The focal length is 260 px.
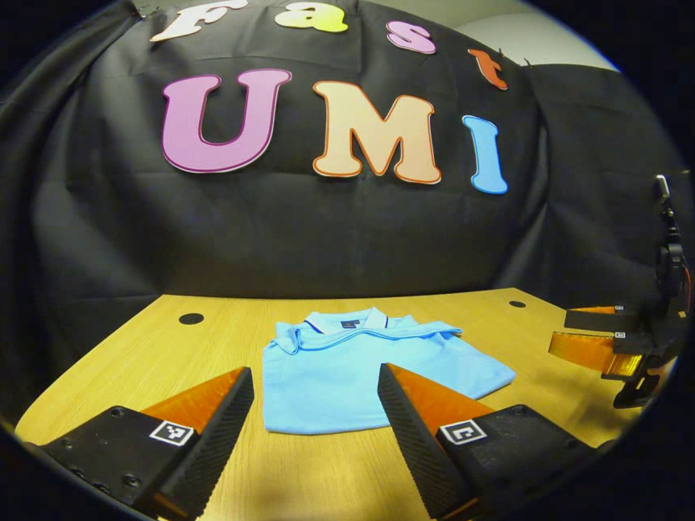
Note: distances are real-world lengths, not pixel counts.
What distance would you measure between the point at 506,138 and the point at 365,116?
1.718 feet

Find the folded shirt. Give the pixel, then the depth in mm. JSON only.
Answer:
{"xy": [366, 362], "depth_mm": 357}

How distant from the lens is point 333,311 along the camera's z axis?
0.57m

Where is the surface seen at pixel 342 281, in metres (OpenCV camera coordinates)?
(-0.011, 0.059, 0.637)

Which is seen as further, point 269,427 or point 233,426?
point 269,427

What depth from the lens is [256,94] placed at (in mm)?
461

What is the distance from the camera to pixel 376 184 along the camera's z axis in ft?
1.92

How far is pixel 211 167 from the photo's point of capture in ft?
1.60

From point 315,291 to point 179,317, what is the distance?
0.33 metres

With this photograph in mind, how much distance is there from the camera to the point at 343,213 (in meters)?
0.59

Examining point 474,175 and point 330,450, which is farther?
point 474,175

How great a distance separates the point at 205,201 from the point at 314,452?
1.873 feet

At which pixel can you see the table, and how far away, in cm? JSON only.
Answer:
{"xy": [140, 354], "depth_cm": 28.5}

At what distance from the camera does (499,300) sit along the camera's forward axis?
641 millimetres

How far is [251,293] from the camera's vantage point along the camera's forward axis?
59.8cm

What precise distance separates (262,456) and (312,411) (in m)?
0.09

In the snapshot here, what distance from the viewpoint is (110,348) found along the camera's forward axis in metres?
0.27

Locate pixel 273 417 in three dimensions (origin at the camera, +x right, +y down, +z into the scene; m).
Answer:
(-0.073, 0.191, 0.220)

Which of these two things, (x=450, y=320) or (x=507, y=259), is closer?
(x=450, y=320)
